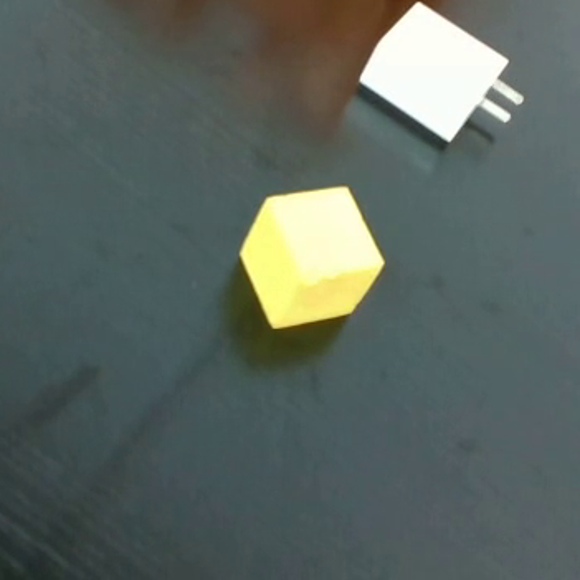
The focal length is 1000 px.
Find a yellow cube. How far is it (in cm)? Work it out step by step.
Position in the image: (311, 258)
Endpoints: (249, 282), (367, 230)
Apparent span = √((367 − 249)² + (282 − 230)²) = 129 px
True span ≈ 4.9 cm
Depth = focal length × true span / apparent span = 1000 × 4.9 / 129 = 38.0 cm
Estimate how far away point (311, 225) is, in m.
0.36
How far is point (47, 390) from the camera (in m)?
0.33
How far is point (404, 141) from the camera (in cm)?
46.1
